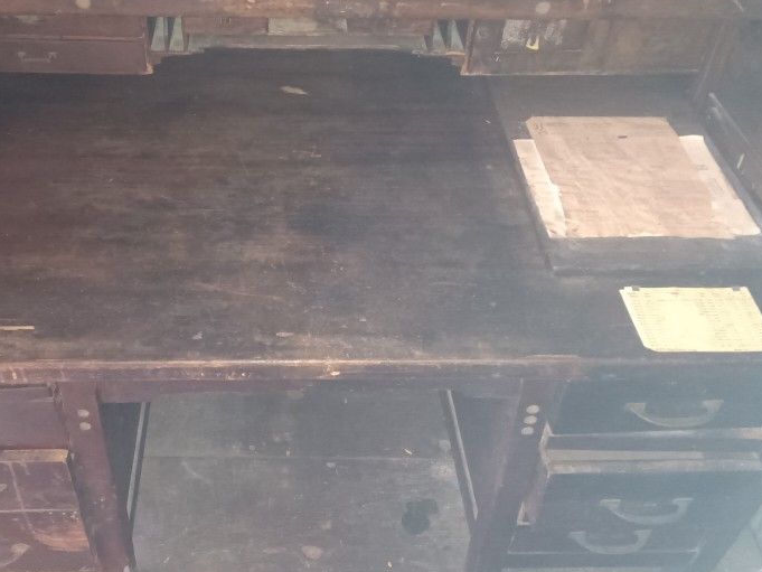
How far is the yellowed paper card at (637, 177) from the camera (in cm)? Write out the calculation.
Endpoints: (514, 140), (760, 232)
Actual span ≈ 37.6 cm
Span in pixels = √((760 − 514)² + (232 − 140)²) = 263 px
Focal length ≈ 840 px
Distance = focal length × actual span / span in pixels = 840 × 37.6 / 263 = 120.1 cm
